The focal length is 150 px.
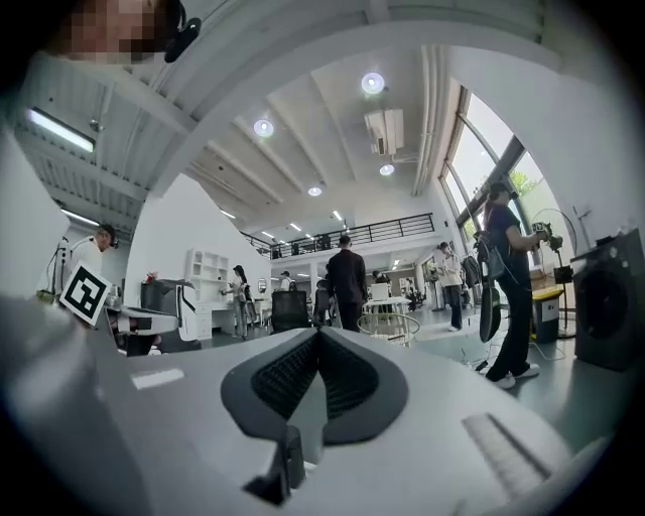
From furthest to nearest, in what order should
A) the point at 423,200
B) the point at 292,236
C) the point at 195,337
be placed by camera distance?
the point at 292,236, the point at 423,200, the point at 195,337

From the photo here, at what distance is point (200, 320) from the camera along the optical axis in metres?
2.27

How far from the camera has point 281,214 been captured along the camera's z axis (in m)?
7.58

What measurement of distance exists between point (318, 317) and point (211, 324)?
7.070 ft

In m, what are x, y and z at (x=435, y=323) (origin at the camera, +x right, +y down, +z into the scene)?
(2.614, 1.595, 2.706)

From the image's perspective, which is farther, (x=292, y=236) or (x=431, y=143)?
(x=292, y=236)

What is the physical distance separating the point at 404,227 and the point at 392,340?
5.19 m

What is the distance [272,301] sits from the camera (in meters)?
1.92

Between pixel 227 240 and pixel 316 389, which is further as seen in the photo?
pixel 227 240

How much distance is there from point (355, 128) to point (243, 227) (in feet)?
24.06

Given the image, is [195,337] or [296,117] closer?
[195,337]

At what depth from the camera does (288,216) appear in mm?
7459

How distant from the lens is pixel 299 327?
1.80 m

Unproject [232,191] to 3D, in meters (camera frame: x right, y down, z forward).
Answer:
(-3.847, -2.662, 6.058)

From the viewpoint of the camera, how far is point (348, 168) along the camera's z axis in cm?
584.7

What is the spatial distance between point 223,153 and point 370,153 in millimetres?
5308

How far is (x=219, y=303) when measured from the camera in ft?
9.25

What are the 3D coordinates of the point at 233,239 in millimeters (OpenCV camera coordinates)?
(-2333, -330, 3872)

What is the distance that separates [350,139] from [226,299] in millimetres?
6096

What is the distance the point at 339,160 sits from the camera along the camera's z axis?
546.8 cm

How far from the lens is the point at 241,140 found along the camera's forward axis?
4178 millimetres

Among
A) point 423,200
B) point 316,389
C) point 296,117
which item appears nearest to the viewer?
point 316,389

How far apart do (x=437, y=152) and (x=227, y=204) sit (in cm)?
878.8
